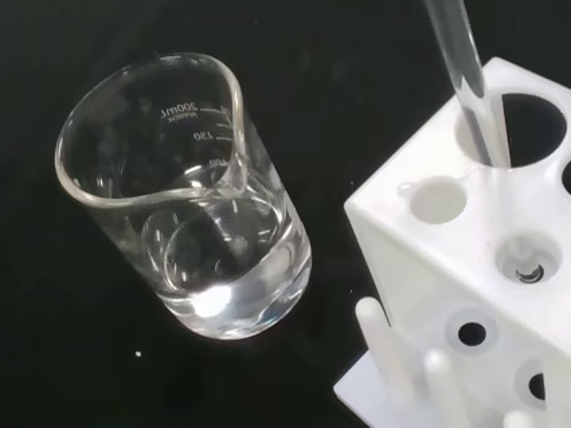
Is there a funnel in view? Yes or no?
no
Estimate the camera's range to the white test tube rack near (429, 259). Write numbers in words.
twenty-three centimetres
